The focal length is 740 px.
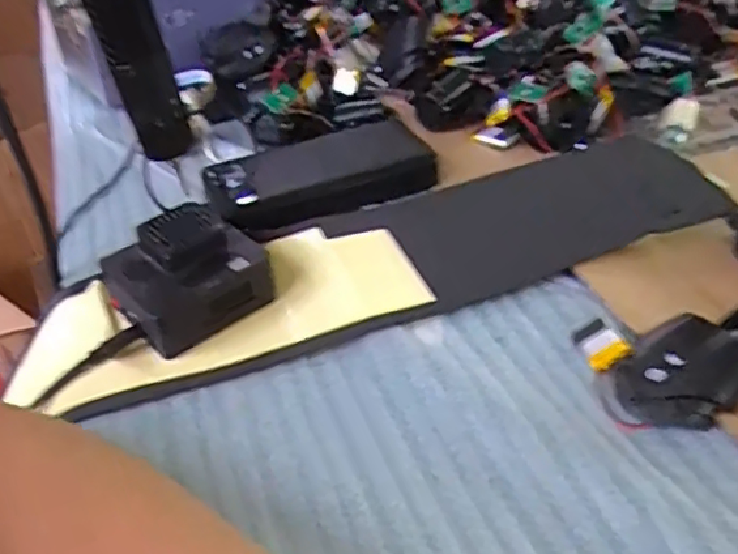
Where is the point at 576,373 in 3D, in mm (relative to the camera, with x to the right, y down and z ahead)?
(103, 48, 370)

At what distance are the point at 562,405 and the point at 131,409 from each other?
214 millimetres

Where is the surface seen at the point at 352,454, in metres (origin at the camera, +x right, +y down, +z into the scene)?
(-0.008, 0.082, 0.340)

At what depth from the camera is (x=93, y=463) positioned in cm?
27.4

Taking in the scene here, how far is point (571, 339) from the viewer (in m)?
0.390

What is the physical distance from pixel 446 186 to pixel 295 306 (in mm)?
149

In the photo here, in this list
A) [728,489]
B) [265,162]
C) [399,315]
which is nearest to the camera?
[728,489]

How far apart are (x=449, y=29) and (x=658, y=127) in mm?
202

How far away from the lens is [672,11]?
0.634 metres

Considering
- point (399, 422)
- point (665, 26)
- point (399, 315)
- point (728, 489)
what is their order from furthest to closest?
point (665, 26) > point (399, 315) > point (399, 422) > point (728, 489)

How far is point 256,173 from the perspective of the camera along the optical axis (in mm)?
485

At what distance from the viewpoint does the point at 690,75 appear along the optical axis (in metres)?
0.574

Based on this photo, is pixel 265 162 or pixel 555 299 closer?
pixel 555 299

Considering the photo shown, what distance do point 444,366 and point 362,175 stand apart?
0.569ft

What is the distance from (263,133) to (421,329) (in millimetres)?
260

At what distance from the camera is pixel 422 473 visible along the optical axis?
13.00 inches

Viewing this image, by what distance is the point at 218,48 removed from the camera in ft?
2.071

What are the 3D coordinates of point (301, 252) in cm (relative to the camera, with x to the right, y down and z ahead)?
(-4.3, -1.5, 45.9)

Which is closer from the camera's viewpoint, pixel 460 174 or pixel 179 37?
pixel 460 174

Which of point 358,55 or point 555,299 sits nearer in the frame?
point 555,299

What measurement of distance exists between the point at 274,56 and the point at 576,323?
40.9 centimetres

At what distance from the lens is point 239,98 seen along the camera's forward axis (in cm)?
63.9

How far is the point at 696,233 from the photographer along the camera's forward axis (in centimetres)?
44.6
